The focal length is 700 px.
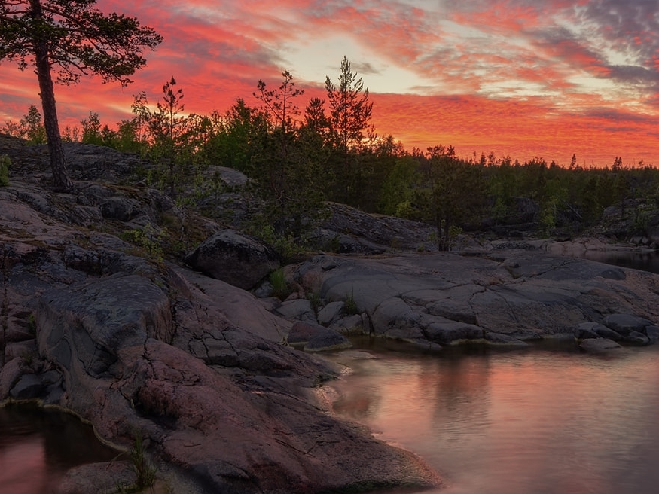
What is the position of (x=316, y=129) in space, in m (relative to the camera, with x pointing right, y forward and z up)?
(-0.78, 58.32, 9.65)

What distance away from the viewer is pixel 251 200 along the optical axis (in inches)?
1623

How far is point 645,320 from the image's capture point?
26.1 m

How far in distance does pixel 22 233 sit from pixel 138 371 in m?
11.4

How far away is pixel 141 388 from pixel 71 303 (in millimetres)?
4698

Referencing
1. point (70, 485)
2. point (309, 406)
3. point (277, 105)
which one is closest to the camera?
point (70, 485)

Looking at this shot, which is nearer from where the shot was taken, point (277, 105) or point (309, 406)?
point (309, 406)

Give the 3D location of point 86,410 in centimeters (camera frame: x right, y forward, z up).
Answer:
(-508, 1606, -352)

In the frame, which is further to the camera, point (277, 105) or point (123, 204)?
point (277, 105)

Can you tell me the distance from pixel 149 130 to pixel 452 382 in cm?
4399

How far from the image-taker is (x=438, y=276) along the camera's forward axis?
3073 centimetres

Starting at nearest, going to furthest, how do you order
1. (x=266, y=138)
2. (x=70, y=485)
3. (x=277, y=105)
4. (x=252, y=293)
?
(x=70, y=485)
(x=252, y=293)
(x=266, y=138)
(x=277, y=105)

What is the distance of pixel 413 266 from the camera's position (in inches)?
1281

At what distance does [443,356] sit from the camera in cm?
2334

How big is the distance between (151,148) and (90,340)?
111 feet

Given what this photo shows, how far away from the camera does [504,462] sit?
1332 cm

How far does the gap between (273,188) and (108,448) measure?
25.7m

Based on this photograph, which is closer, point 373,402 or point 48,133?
point 373,402

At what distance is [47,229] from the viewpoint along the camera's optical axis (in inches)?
990

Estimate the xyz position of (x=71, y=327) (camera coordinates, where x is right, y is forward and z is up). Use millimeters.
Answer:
(-5885, 17514, -1872)

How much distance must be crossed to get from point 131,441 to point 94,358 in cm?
341

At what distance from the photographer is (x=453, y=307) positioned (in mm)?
26942

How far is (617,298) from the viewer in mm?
28076
